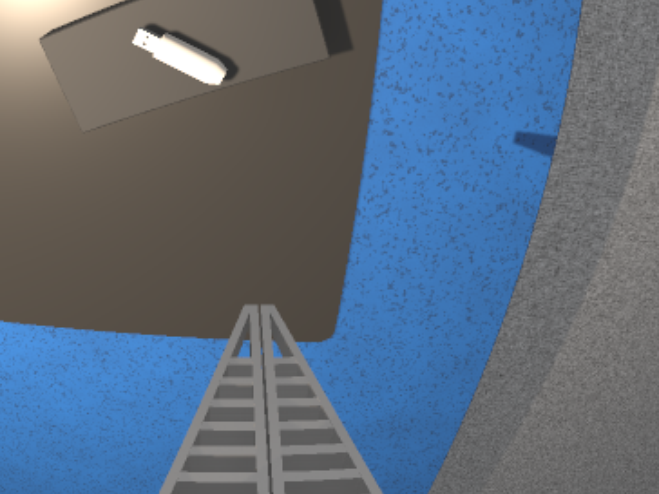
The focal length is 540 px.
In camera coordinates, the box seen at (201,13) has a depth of 23.3 centimetres.
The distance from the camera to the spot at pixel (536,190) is 34.1 centimetres.
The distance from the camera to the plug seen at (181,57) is 23.3 centimetres.
